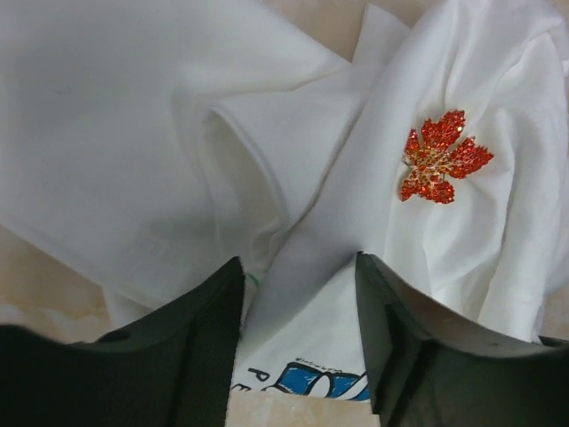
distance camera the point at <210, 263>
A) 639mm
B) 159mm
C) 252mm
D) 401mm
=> B
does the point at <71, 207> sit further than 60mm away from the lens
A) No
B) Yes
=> B
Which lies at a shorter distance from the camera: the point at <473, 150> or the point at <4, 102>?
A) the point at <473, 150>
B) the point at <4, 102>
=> B
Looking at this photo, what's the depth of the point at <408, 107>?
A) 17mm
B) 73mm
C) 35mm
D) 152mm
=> D
